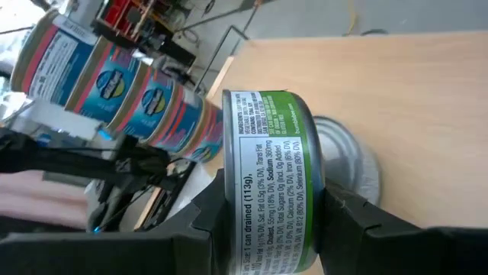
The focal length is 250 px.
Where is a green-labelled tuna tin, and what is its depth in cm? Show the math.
Pixel: (273, 172)
Edges: (226, 183), (323, 180)
Apparent span = sqrt((323 - 226)^2 + (183 - 180)^2) = 97 px
Physical span ≈ 3.4 cm
Depth = focal length * physical span / apparent span = 250 * 3.4 / 97 = 8.8 cm
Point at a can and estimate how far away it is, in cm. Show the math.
Pixel: (101, 92)
Edges: (91, 117), (125, 50)
Apparent span = sqrt((125 - 91)^2 + (117 - 50)^2) = 75 px
Physical span ≈ 7.6 cm
Depth = focal length * physical span / apparent span = 250 * 7.6 / 75 = 25.3 cm
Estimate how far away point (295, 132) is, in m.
0.09
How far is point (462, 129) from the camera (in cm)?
13.5
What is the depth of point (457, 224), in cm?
12.1
